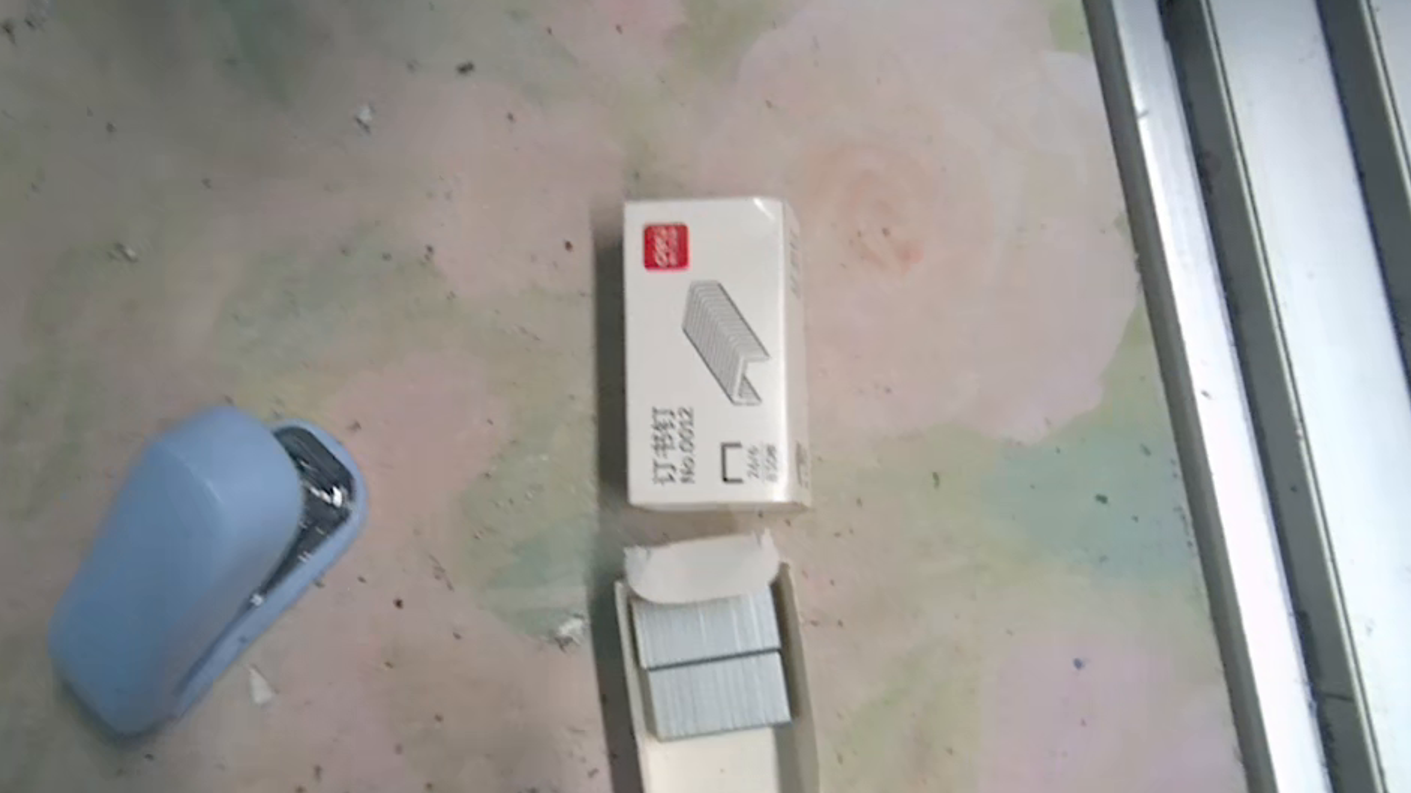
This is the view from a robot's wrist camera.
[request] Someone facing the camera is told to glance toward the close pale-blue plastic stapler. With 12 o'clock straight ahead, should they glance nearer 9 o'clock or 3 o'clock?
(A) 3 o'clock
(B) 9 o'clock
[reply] (A) 3 o'clock
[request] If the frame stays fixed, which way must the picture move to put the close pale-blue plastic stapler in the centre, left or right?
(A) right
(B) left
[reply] (A) right
